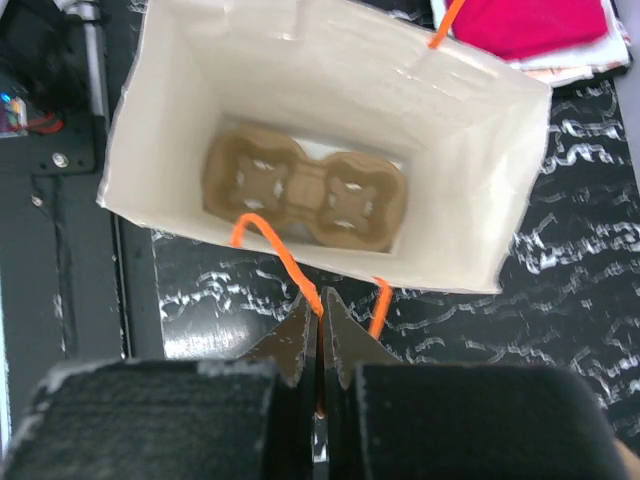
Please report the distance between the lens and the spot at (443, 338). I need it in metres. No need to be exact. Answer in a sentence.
I'd say 0.51m.
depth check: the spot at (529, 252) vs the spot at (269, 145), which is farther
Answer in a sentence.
The spot at (529, 252), it's more distant.
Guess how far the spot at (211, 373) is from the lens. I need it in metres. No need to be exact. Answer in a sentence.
It's about 0.04m away.
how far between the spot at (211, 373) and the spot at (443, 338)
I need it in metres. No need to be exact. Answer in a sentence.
That's roughly 0.51m.
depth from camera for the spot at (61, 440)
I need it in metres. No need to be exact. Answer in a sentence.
I'd estimate 0.03m.
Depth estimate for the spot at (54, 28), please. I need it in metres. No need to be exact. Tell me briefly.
0.37m from the camera.
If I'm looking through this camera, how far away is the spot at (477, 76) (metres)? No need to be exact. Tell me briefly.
0.22m, roughly.
